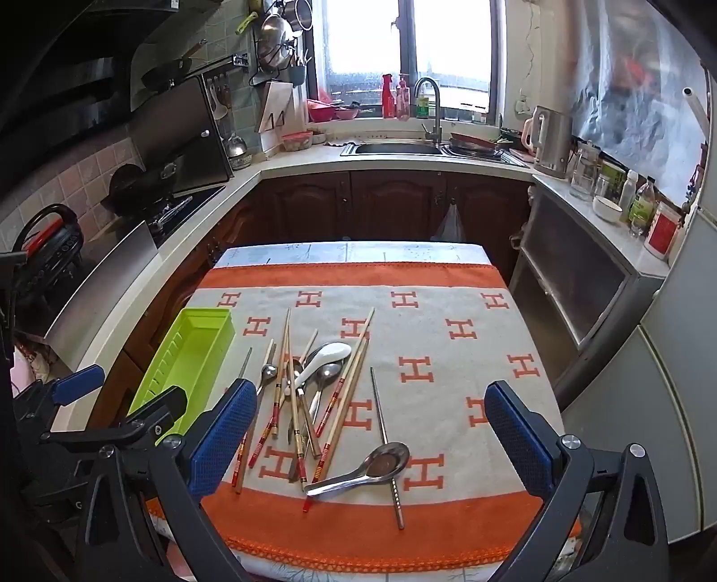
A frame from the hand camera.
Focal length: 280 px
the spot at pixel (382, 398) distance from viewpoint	14.1 in.
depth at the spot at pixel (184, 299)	22.4 in.
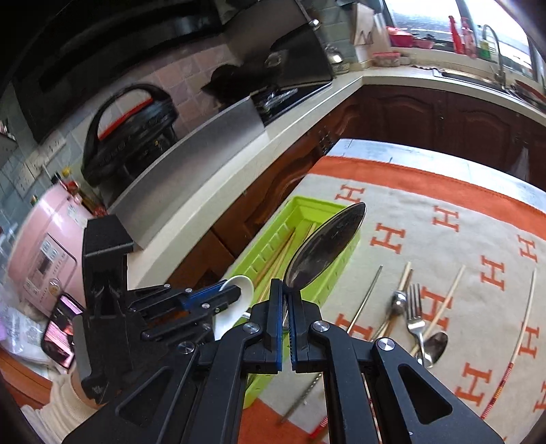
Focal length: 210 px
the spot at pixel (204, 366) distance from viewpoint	2.4 in.
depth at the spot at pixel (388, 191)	13.0 in.
